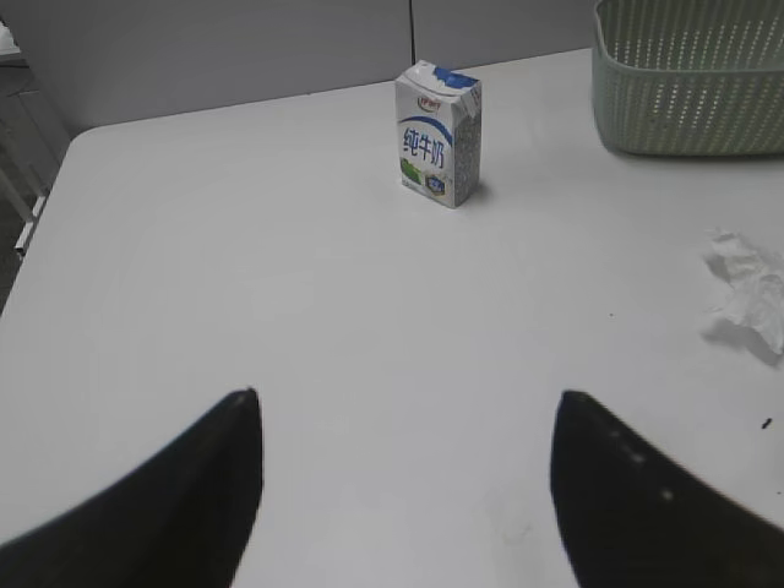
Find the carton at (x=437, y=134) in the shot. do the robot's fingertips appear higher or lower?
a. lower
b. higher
a
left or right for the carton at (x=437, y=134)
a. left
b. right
b
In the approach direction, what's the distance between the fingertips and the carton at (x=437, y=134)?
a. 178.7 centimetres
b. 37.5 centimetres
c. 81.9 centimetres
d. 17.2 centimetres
b
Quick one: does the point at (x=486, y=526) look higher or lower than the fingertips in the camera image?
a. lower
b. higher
a
